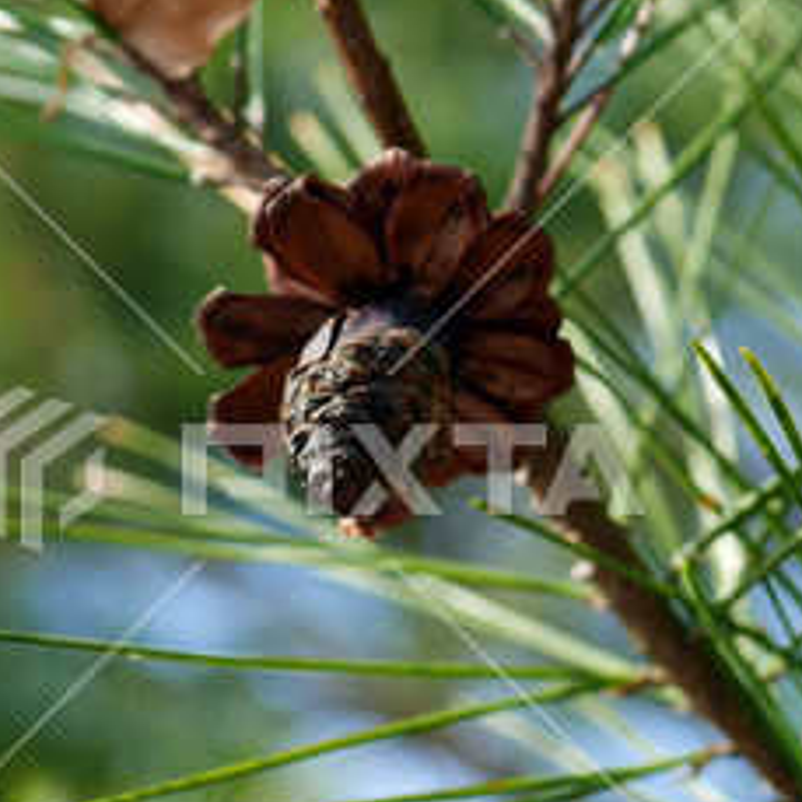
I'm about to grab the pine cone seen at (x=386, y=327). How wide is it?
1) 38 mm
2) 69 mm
1)
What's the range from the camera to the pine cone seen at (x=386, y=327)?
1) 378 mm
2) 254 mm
2)
